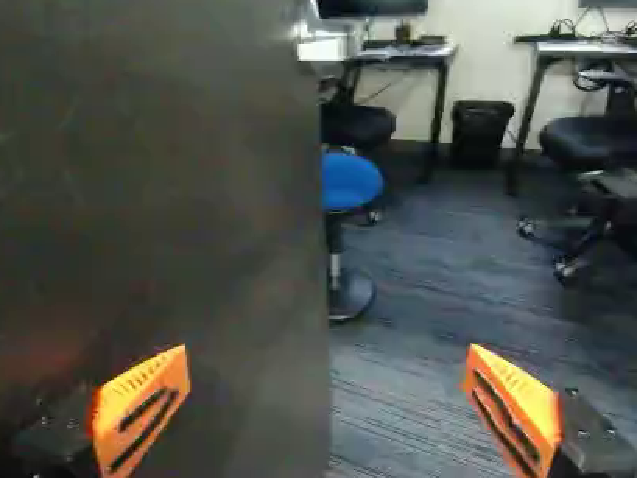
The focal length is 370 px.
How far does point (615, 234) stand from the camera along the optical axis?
1.70m

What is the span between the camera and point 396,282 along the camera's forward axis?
1627mm

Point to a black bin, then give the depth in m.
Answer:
(480, 134), 2.558 m

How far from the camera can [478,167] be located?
2683 mm

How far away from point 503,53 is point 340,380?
2.36 m

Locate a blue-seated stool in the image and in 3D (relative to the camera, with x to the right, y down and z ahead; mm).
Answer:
(348, 182), at (93, -176, 1205)

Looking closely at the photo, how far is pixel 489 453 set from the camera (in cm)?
97.2

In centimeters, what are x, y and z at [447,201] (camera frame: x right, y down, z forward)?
(77.5, -21.9, 226.3)

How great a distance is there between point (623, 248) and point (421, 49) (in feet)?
5.11

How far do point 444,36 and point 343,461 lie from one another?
2.62 m

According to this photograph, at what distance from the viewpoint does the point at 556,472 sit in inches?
4.25

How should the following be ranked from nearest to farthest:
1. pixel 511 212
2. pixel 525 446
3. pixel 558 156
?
pixel 525 446 < pixel 558 156 < pixel 511 212

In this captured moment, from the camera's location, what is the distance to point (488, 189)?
2381 millimetres

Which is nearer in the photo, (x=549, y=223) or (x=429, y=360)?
(x=429, y=360)

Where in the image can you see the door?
(55,131)

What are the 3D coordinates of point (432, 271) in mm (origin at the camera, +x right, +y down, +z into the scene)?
(515, 152, 1684)

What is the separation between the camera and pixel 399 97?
2870 millimetres

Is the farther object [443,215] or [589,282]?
[443,215]

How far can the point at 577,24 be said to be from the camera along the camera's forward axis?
2.25m

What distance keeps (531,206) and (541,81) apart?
31.09 inches
